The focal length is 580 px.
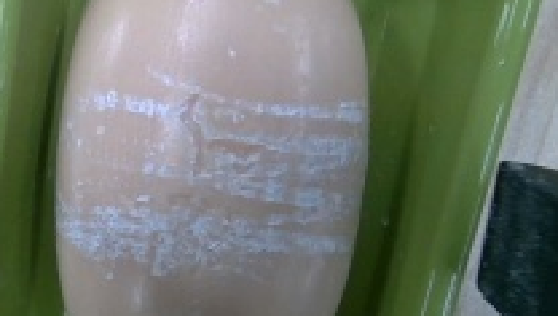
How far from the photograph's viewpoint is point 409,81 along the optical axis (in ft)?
0.41

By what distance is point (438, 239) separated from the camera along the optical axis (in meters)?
0.11

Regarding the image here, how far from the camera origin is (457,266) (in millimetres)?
106

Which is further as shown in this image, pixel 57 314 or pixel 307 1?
pixel 57 314

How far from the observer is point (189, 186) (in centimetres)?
9.9

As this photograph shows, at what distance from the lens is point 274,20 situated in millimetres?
99

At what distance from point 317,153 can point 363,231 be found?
0.107ft

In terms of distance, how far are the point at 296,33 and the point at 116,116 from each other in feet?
0.11

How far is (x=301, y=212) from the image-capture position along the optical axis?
104mm

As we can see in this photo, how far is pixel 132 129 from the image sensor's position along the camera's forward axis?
0.320 ft

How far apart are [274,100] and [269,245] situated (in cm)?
2.5

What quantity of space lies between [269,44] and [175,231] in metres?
0.04

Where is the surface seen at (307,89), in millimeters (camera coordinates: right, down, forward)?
(4, -11, 101)

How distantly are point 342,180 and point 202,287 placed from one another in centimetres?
3.1

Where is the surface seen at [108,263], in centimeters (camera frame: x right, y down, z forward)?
(-3.0, 1.9, 10.0)

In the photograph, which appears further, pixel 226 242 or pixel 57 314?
pixel 57 314

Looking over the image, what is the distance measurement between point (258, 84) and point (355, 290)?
56 millimetres

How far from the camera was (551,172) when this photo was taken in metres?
0.10

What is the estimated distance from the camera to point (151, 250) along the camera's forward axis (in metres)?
0.10

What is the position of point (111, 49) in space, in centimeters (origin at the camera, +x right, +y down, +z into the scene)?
(-2.9, -1.9, 9.7)
